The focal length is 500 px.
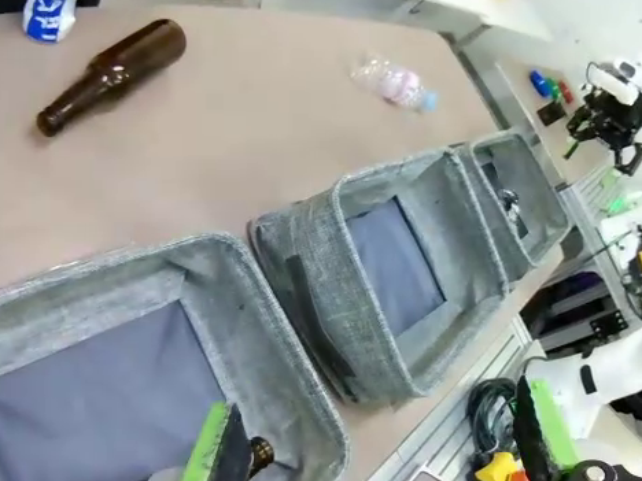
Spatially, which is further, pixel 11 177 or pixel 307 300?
pixel 307 300

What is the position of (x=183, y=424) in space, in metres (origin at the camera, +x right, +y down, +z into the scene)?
(-0.115, 0.148, 0.378)

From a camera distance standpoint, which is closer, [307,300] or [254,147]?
[307,300]

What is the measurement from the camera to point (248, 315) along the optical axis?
42.0 centimetres

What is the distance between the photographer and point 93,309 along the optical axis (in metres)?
0.36

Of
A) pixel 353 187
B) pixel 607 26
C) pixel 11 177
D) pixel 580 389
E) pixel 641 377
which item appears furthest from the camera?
pixel 607 26

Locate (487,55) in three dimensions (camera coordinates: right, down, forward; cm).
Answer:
(116.4, -134.0, 325.7)

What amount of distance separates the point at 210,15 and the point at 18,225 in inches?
15.31

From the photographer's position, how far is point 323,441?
39.5 cm

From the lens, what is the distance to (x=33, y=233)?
36.4 cm

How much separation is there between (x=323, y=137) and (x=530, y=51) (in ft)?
10.06

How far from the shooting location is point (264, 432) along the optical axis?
411 mm

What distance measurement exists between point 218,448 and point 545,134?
1.93 meters

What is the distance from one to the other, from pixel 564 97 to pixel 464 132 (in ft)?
5.36

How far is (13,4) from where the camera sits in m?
0.44

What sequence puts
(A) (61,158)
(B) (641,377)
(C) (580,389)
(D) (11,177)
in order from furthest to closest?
(C) (580,389), (B) (641,377), (A) (61,158), (D) (11,177)

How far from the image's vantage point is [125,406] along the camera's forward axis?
353mm

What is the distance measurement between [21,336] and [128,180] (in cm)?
18.0

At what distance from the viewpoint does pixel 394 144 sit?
750 mm

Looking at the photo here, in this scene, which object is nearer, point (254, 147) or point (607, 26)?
point (254, 147)

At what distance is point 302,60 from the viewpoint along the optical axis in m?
0.69

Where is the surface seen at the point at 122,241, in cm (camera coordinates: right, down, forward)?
(-17.4, -0.1, 41.4)

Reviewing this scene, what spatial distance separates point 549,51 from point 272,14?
2984 millimetres
